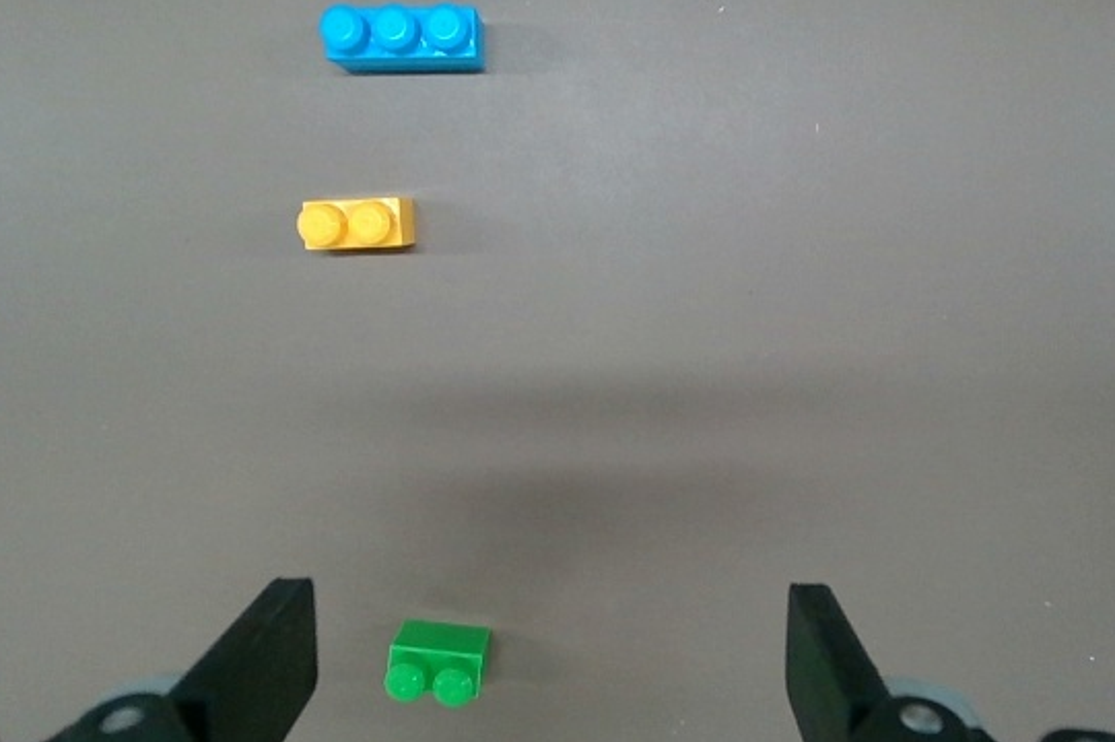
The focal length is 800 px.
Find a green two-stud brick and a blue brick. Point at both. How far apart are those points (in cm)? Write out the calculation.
Green two-stud brick: pixel (437, 658), depth ~ 53.1 cm
Blue brick: pixel (367, 40), depth ~ 49.6 cm
Offset in the image plane ~ 40.3 cm
Depth offset = 53.1 - 49.6 = 3.5 cm
Straight-line distance = sqrt(offset in the image plane**2 + depth offset**2) = sqrt(40.3**2 + 3.5**2) = 40.5 cm
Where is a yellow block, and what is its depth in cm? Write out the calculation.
Position in the image: (332, 225)
Edges: (297, 226), (413, 222)
Size in pixels = sqrt((413 - 297)**2 + (226 - 222)**2) = 116 px
Real size ~ 7.0 cm
Depth = focal length * real size / size in pixels = 800 * 7.0 / 116 = 48.3 cm
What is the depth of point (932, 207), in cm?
54.6
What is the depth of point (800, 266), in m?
0.549
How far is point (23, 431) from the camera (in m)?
0.555
